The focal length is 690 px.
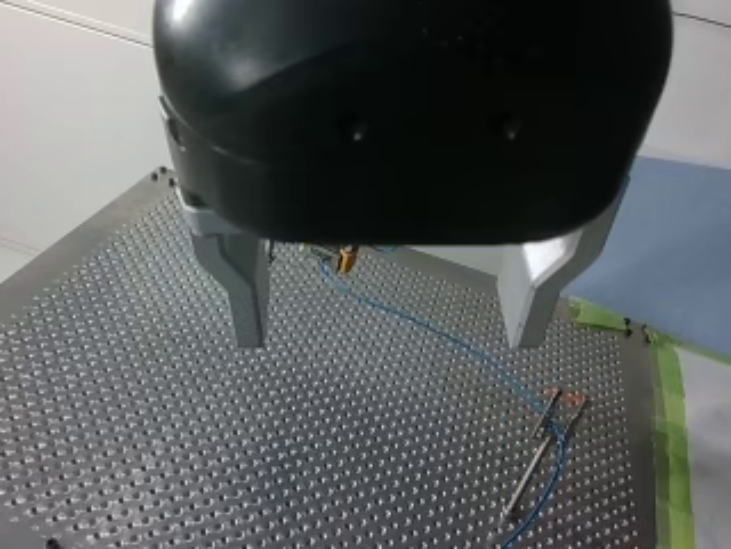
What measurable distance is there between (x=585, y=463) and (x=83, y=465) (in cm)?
53.9

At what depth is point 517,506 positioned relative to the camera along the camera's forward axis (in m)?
0.72

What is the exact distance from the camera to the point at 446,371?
872 mm

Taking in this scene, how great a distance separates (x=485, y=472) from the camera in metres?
0.75

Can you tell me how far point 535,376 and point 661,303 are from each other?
351 millimetres

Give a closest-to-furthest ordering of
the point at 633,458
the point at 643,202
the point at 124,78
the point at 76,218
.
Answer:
the point at 633,458, the point at 643,202, the point at 124,78, the point at 76,218

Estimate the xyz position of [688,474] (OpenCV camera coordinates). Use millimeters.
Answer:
(376, 233, 821)

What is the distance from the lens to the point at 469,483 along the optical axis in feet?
2.39

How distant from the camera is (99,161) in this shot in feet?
5.56

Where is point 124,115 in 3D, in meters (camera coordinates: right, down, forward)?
(-0.560, -0.369, 1.608)

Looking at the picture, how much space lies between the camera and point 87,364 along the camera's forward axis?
737 mm

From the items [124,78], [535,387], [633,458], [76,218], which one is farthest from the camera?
[76,218]

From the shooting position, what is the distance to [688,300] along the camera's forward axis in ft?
3.75

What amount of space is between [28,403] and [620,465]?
0.65m

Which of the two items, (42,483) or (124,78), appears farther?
(124,78)

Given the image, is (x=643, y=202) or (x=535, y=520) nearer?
(x=535, y=520)

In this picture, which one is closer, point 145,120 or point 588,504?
point 588,504

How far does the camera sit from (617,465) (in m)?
0.80

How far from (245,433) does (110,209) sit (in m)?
0.46

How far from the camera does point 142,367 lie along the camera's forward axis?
2.476 ft

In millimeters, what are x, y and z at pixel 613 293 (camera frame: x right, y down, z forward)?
(399, 32, 1140)

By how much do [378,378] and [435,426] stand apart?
0.09 metres

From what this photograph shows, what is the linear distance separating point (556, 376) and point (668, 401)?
0.500ft
